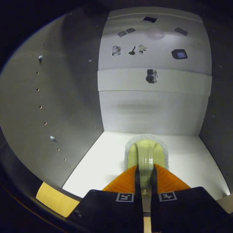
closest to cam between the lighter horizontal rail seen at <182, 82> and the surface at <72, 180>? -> surface at <72, 180>
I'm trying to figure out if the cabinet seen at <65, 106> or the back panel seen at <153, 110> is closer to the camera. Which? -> cabinet
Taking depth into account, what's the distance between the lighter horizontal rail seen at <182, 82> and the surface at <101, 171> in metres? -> 0.32
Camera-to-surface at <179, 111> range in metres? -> 0.26
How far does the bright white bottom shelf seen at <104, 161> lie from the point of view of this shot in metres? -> 0.23
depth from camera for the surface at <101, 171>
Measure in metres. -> 0.20
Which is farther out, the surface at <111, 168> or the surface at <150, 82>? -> surface at <150, 82>
